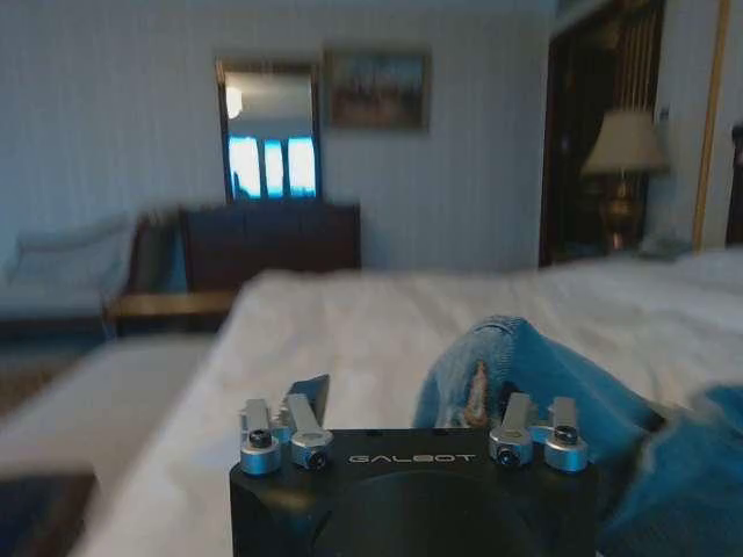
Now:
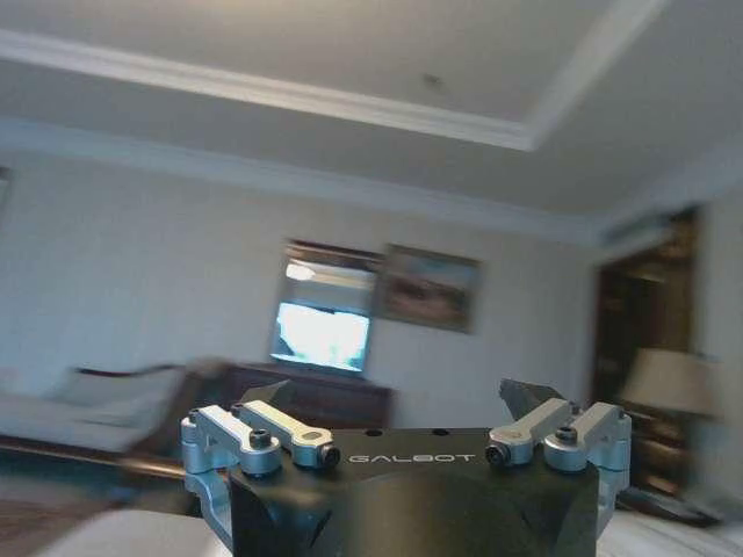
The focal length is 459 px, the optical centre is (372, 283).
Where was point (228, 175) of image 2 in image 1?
out of view
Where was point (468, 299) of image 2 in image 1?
[419, 96]
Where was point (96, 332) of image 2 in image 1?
[26, 201]
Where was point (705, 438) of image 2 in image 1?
[656, 191]
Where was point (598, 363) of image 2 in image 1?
[555, 143]
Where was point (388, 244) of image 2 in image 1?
[321, 45]
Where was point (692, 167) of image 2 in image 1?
out of view
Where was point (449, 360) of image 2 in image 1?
[408, 165]
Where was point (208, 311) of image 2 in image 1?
[142, 156]
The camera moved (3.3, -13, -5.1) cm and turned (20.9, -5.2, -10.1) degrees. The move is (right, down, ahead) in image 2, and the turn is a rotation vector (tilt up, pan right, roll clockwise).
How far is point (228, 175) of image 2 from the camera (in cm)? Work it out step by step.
In image 1: out of view, so can't triangulate
Depth: about 376.6 cm
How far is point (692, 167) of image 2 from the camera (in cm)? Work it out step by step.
In image 1: out of view, so can't triangulate
Depth: about 277.6 cm
